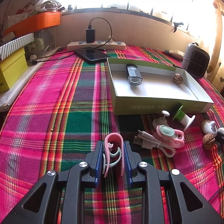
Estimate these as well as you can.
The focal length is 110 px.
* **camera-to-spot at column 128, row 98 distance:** 13.2cm.
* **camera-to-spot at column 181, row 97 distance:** 21.1cm.
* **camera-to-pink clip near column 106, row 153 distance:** 10.3cm.
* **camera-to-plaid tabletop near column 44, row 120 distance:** 14.3cm.
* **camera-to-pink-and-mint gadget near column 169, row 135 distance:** 11.7cm.
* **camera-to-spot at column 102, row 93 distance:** 19.0cm.
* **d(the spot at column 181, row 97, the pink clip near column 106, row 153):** 21.7cm.
